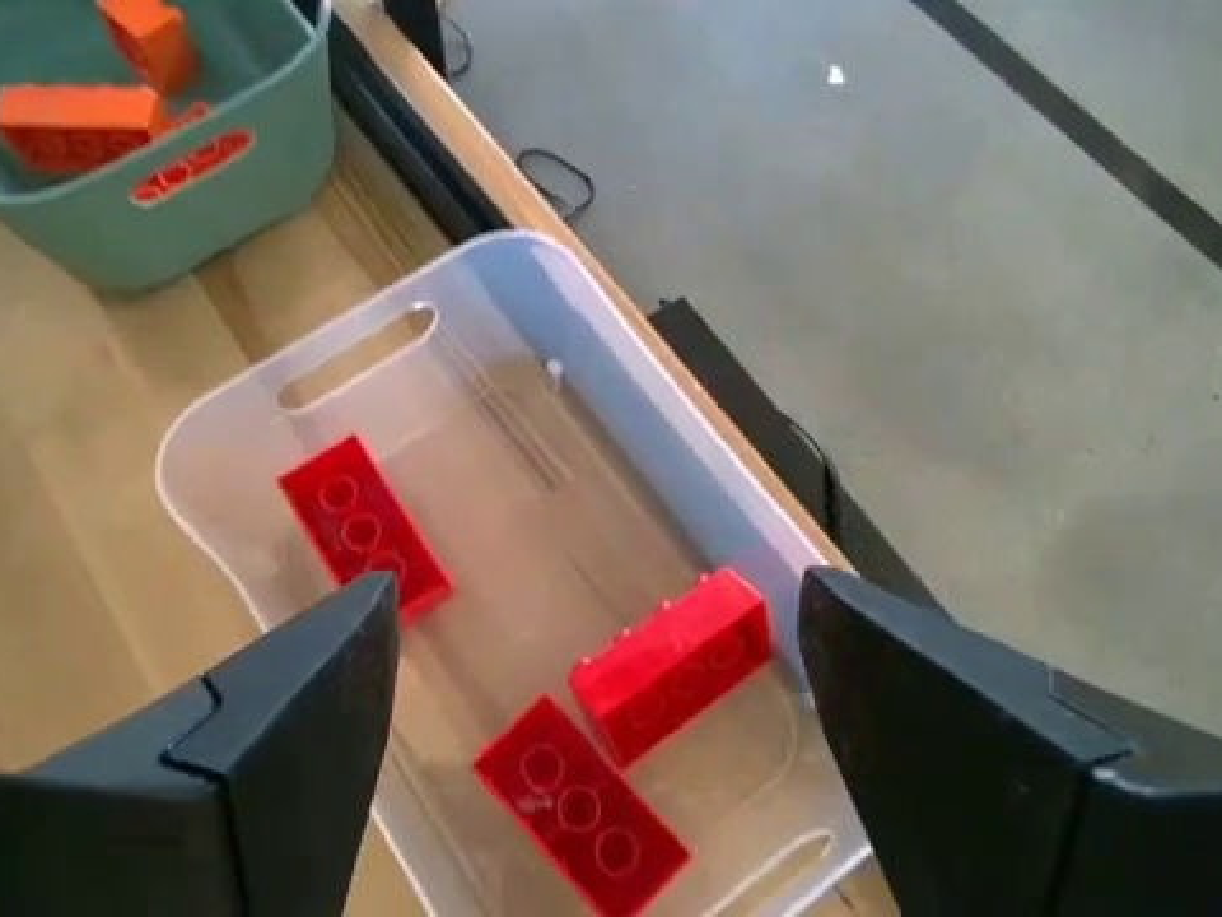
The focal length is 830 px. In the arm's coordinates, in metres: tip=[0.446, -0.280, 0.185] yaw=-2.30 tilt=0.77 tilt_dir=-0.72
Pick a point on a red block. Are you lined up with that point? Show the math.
Red block: pixel (551, 778)
Spot straight below the gripper: (568, 729)
Offset right in the picture: about -0.006 m
Offset up in the picture: about -0.015 m
Picture right, in the arm's axes = (cos(yaw), sin(yaw)) = (cos(-2.30), sin(-2.30)) = (-0.666, -0.746)
Picture up, in the arm's axes = (-sin(yaw), cos(yaw)) = (0.746, -0.666)
Move = offset right * picture right + offset up * picture up = -0.006 * (-0.666, -0.746) + (-0.015) * (0.746, -0.666) = (-0.007, 0.014) m
New position = tip + move = (0.446, -0.280) + (-0.007, 0.014) = (0.439, -0.266) m
Length of the move = sqrt((-0.007)^2 + 0.014^2) = 0.016 m
Lined up (within 0.02 m)? 0.016 < 0.02, so yes
